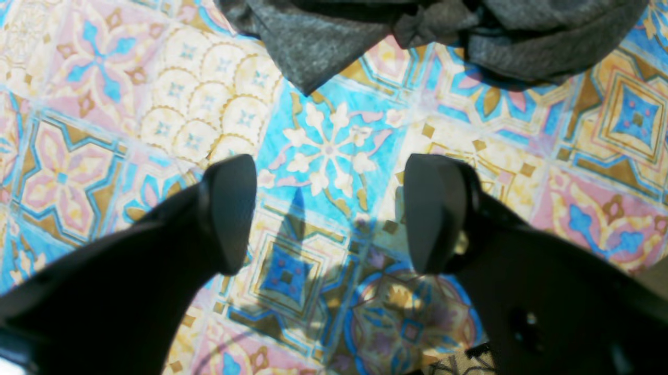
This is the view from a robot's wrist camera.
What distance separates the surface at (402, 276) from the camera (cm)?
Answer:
I'd estimate 18.6 centimeters.
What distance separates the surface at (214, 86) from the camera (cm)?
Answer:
I'd estimate 19.7 centimeters.
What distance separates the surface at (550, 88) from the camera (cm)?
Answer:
I'd estimate 17.9 centimeters.
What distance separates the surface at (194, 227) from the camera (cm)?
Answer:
I'd estimate 7.4 centimeters.
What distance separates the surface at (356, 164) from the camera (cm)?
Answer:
I'd estimate 18.9 centimeters.
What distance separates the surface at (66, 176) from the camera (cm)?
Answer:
I'd estimate 20.4 centimeters.
